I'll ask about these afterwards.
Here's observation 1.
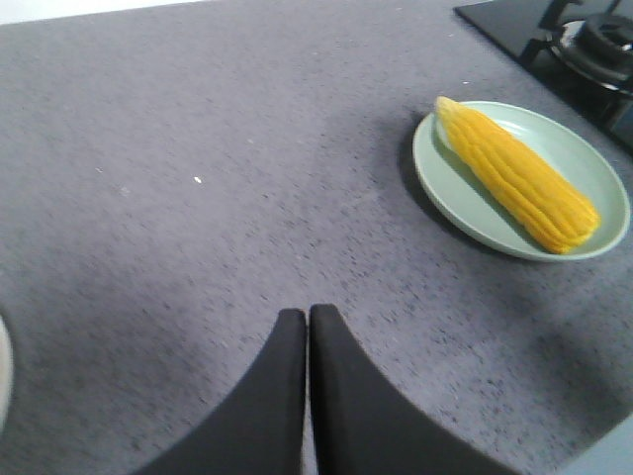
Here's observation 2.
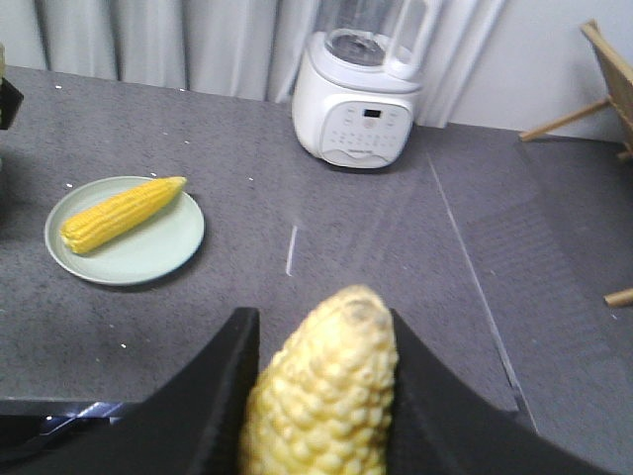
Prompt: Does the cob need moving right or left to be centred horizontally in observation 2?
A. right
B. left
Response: A

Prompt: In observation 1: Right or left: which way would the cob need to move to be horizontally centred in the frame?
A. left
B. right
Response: A

